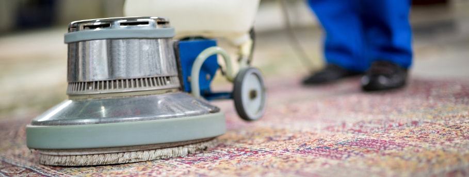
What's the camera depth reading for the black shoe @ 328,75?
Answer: 3.18 m
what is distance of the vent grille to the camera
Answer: 1.76 m
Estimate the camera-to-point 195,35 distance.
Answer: 1.98 m
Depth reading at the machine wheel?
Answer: 1.98 m
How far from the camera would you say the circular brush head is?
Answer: 1.73 m
